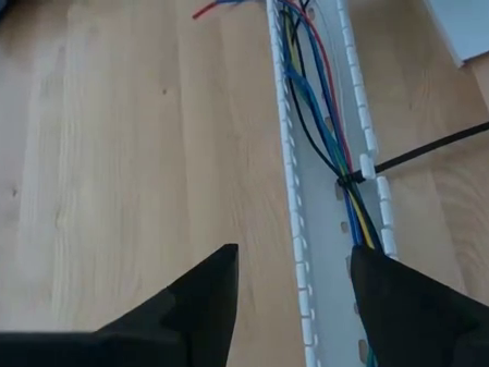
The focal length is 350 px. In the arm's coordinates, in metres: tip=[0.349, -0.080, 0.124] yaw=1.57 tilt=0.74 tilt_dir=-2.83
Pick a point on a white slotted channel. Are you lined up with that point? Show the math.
White slotted channel: pixel (295, 218)
Going straight down, the gripper lands at: (336, 294)
Gap right in the image ≈ -0.015 m
Gap up in the image ≈ 0.037 m
Image right, in the arm's axes = (cos(yaw), sin(yaw)) = (cos(1.57), sin(1.57)) = (0.001, 1.000)
Image up, in the arm's axes = (-sin(yaw), cos(yaw)) = (-1.000, 0.001)
Move = gap right · image right + gap up · image up = -0.015 · (0.001, 1.000) + 0.037 · (-1.000, 0.001) = (-0.037, -0.015) m
Goal = tip + move = (0.349, -0.080) + (-0.037, -0.015) = (0.312, -0.095) m
Distance to move = √((-0.037)² + (-0.015)²) = 0.040 m
Lined up (within 0.02 m)? 0.040 ≥ 0.02, so no
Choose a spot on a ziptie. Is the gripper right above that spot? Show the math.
Ziptie: pixel (481, 129)
Going straight down, the gripper lands at: (336, 294)
Gap right in the image ≈ 0.098 m
Gap up in the image ≈ 0.095 m
Image right, in the arm's axes = (cos(yaw), sin(yaw)) = (cos(1.57), sin(1.57)) = (0.001, 1.000)
Image up, in the arm's axes = (-sin(yaw), cos(yaw)) = (-1.000, 0.001)
Move = gap right · image right + gap up · image up = 0.098 · (0.001, 1.000) + 0.095 · (-1.000, 0.001) = (-0.095, 0.098) m
Goal = tip + move = (0.349, -0.080) + (-0.095, 0.098) = (0.254, 0.018) m
Distance to move = √((-0.095)² + 0.098²) = 0.136 m
Lined up (within 0.02 m)? 0.136 ≥ 0.02, so no
